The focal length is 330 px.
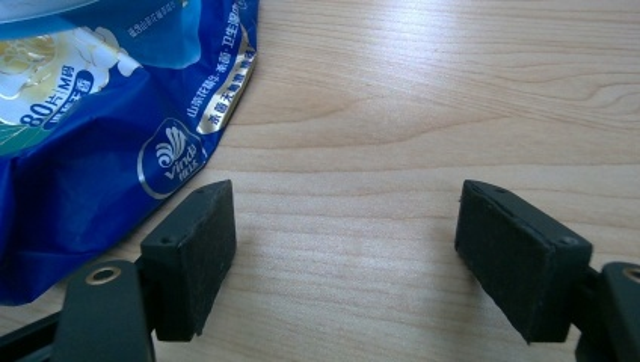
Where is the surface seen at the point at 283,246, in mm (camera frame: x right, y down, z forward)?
(-12, 21, 106)

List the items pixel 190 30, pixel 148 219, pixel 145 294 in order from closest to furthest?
pixel 145 294 → pixel 148 219 → pixel 190 30

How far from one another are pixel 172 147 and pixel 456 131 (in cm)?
10.3

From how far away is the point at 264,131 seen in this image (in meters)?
0.13

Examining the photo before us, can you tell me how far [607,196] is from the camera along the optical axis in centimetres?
11.0

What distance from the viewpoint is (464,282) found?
0.10 metres

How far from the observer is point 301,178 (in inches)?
4.66

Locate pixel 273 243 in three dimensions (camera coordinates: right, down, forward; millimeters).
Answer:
(-15, 20, 107)

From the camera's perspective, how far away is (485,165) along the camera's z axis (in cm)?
11.8

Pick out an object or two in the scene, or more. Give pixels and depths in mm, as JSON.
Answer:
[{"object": "pack", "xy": [89, 113], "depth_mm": 90}]

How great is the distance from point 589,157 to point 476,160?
0.04 meters

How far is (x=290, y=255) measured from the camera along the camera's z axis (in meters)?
0.10

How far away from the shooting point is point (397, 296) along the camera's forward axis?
0.10 m

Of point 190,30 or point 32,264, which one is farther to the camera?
point 190,30

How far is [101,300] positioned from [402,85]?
0.13 meters

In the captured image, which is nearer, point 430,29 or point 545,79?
point 545,79

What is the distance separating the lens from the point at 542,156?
4.68 inches

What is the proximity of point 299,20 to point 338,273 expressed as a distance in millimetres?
128
